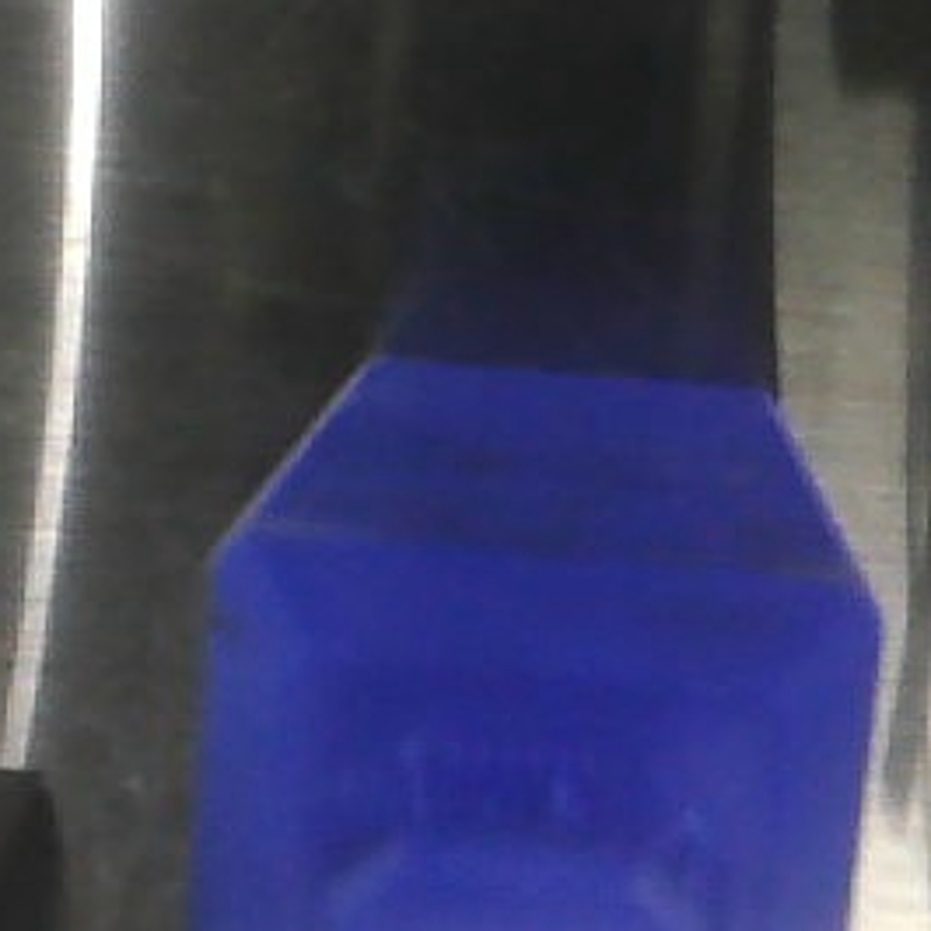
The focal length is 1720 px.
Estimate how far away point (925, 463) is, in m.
0.174
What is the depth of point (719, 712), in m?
0.108
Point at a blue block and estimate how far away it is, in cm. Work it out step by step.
Location: (551, 635)
Edges: (204, 762), (856, 820)
Span in the image = √((856 − 204)² + (820 − 762)²) = 655 px
Real span ≈ 4.2 cm
Depth = focal length × real span / span in the image = 1720 × 4.2 / 655 = 11.0 cm
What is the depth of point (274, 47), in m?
0.170
